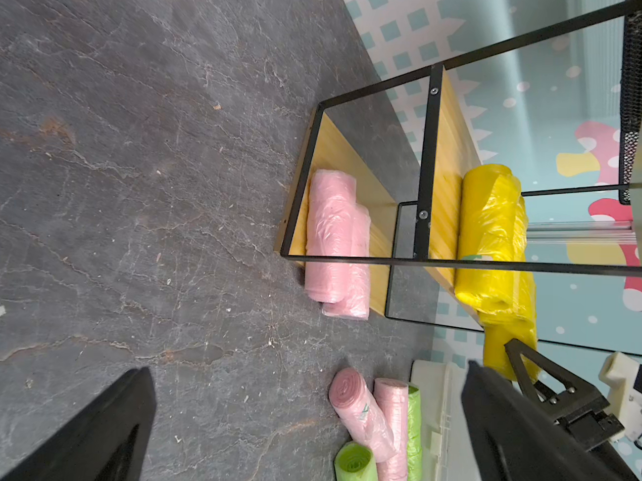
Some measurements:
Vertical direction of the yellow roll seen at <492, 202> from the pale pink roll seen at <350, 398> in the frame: up
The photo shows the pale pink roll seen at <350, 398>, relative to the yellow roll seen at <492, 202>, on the left.
